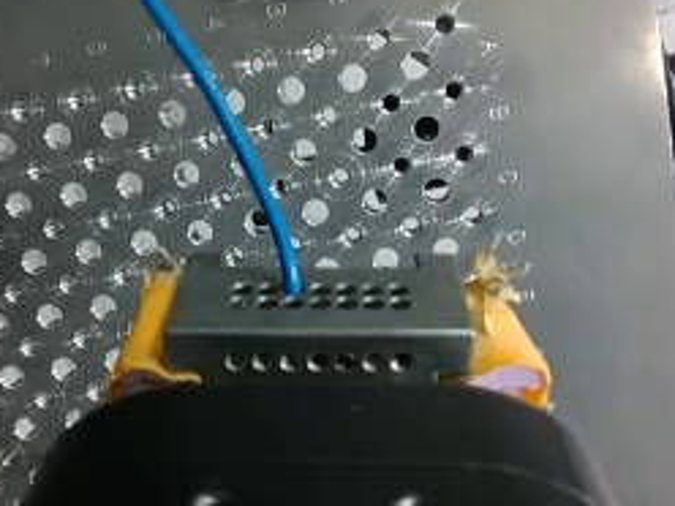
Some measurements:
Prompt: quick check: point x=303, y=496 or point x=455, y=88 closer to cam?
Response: point x=303, y=496

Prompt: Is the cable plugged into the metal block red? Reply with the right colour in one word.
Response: Blue

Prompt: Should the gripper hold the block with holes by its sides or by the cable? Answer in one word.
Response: Sides

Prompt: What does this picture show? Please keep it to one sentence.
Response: A gripper with yellow-orange fingers is on either side of a grey block with rows of holes, with a blue cable going into its top, in front of a metal panel full of holes.

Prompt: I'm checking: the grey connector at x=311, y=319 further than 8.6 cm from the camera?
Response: yes

